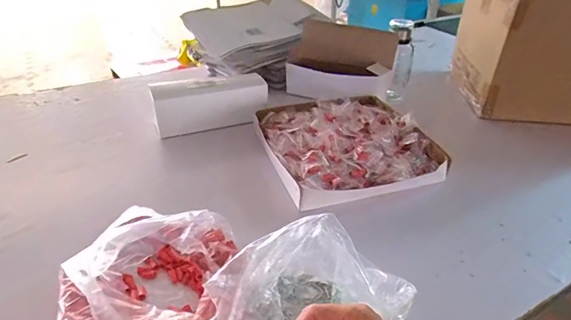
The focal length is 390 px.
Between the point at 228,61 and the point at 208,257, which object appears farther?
the point at 228,61

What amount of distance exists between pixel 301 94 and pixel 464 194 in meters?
0.99

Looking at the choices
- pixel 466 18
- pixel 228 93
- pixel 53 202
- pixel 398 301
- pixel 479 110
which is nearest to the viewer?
pixel 398 301

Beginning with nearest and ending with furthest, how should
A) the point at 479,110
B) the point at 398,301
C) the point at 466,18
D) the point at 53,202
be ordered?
the point at 398,301, the point at 53,202, the point at 479,110, the point at 466,18

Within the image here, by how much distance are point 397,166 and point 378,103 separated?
0.32 metres

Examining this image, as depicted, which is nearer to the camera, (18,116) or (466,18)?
(18,116)

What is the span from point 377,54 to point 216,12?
20.88 inches

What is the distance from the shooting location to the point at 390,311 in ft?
1.86

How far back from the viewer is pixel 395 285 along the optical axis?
0.56 m

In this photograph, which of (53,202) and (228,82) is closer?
(53,202)

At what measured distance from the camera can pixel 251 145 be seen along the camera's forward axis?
1.02 metres

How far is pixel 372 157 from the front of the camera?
2.635ft

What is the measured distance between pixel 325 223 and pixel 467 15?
105.2cm

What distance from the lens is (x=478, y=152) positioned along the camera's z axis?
59.43 inches

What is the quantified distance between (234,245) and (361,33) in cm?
77.7

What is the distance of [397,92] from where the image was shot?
4.213 ft

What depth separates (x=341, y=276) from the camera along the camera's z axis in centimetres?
59.3

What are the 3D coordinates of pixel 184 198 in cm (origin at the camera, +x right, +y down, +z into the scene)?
(-22.5, 8.5, 87.6)

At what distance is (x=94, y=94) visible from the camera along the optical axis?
124.5 cm

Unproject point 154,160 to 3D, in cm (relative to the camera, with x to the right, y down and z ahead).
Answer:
(-32.5, 0.1, 97.7)

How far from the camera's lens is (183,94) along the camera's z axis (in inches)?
39.64

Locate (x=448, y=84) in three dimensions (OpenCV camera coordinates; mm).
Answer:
(557, -259, 1343)

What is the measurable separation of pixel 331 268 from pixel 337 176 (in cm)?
22.0
